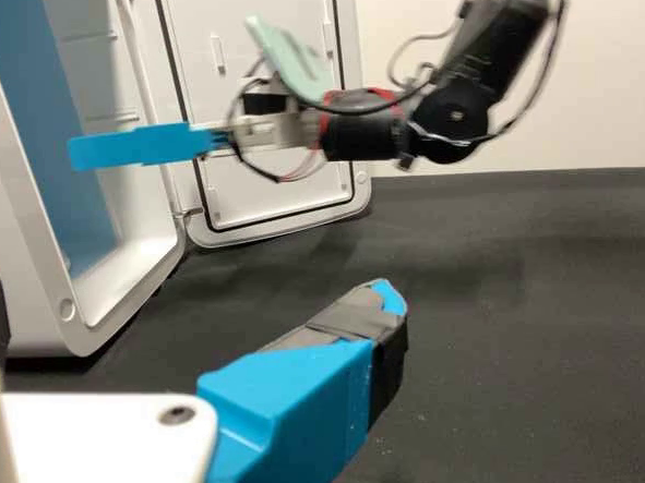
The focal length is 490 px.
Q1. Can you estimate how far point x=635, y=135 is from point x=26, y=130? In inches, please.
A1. 32.6 in

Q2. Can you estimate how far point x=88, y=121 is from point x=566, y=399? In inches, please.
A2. 22.1 in

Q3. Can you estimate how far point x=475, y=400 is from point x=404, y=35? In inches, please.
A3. 25.5 in

